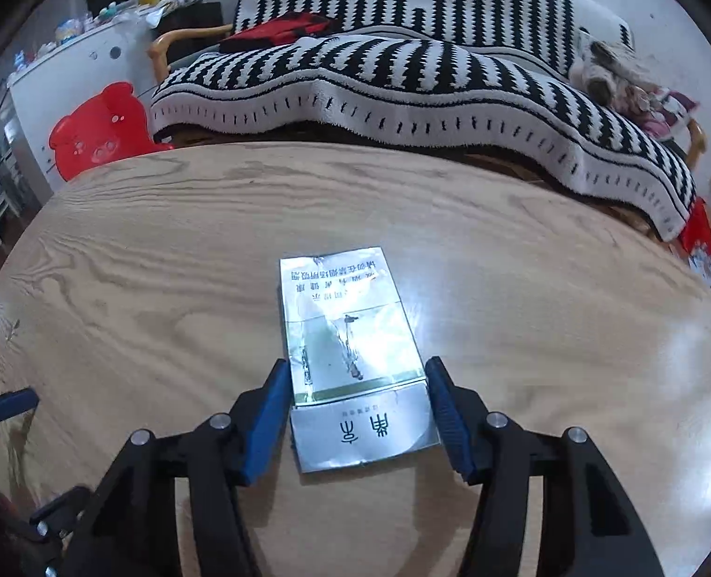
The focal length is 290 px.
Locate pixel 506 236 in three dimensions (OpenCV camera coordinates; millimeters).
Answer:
(103, -36, 176)

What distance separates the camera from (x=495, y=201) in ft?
0.65

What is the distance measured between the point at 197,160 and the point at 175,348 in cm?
21.7

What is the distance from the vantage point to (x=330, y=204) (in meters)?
0.19

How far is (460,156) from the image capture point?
1.768ft

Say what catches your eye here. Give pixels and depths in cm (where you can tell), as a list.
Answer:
- red bear-shaped stool (94,128)
- round wooden table (123,288): 15.9 cm
- white cabinet (62,72)

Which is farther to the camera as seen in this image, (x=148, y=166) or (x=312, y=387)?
(x=148, y=166)

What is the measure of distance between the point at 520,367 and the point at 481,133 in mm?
538

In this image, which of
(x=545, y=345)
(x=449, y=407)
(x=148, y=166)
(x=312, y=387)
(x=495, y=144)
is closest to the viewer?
(x=449, y=407)

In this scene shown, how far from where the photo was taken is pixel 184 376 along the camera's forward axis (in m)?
0.12

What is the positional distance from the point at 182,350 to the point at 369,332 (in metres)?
0.10

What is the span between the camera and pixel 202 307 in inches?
5.85

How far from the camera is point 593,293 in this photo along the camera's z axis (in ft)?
0.48

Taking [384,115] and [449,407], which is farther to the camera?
[384,115]

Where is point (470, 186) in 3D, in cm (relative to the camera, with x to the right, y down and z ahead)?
(9.1, -8.2, 20.6)

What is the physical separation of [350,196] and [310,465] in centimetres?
16.9

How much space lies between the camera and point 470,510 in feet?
0.29

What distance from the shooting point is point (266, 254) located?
0.17 meters
